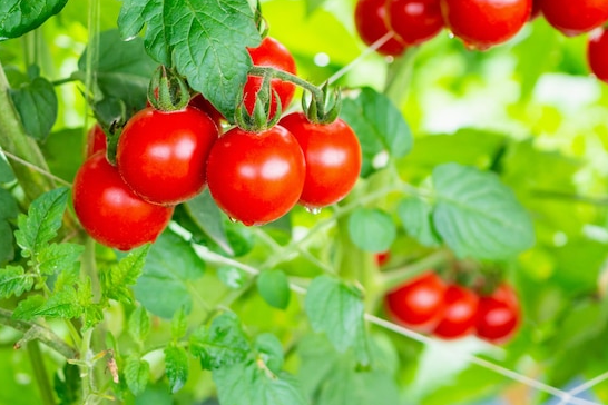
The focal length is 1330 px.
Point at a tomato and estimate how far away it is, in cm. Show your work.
Location: (115, 207)
Endpoints: (77, 174), (153, 241)
Size in pixels = √((153 - 77)² + (241 - 174)²) = 101 px
Real size ≈ 3.2 cm
Depth = focal length · real size / size in pixels = 1330 · 3.2 / 101 = 42.1 cm
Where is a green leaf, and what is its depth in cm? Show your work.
Location: (479, 214)
Endpoints: (433, 174), (521, 250)
Size in pixels = √((521 - 433)² + (250 - 174)²) = 116 px
Real size ≈ 4.7 cm
Depth = focal length · real size / size in pixels = 1330 · 4.7 / 116 = 53.9 cm
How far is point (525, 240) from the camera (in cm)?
53.8
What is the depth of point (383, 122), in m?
0.519
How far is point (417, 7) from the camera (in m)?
0.504
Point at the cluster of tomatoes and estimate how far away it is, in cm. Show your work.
Location: (213, 161)
Endpoints: (72, 190), (353, 132)
Size in pixels = √((353 - 72)² + (190 - 132)²) = 287 px
Real size ≈ 8.5 cm
Depth = focal length · real size / size in pixels = 1330 · 8.5 / 287 = 39.4 cm
